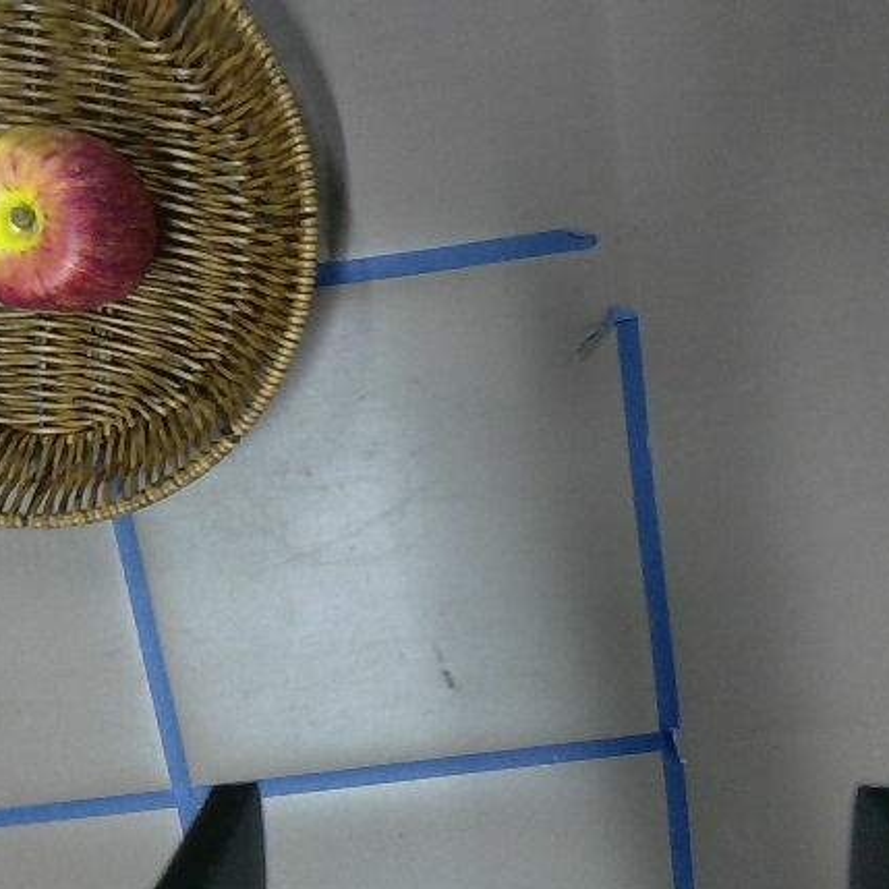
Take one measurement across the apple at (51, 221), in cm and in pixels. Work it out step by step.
True size ~ 6.4 cm
Edges: (51, 127), (51, 309)
Size in the image = 309 - 127 = 182 px
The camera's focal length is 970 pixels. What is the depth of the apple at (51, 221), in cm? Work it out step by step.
Depth = focal length * true size / size in the image = 970 * 6.4 / 182 = 34.1 cm
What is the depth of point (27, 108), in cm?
39.6
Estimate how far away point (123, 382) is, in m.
0.424
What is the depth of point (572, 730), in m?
0.467
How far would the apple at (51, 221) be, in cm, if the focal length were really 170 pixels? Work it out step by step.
Depth = focal length * true size / size in the image = 170 * 6.4 / 182 = 6.0 cm
